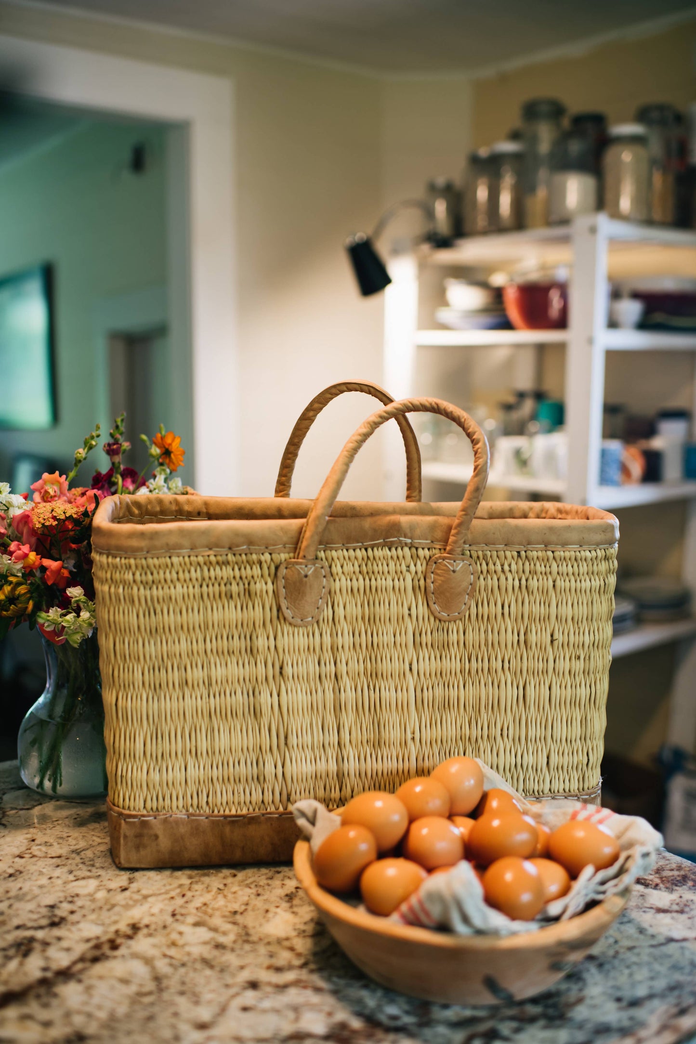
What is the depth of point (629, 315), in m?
2.107
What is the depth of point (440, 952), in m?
0.577
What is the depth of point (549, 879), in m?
0.615
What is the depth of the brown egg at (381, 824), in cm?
65.1
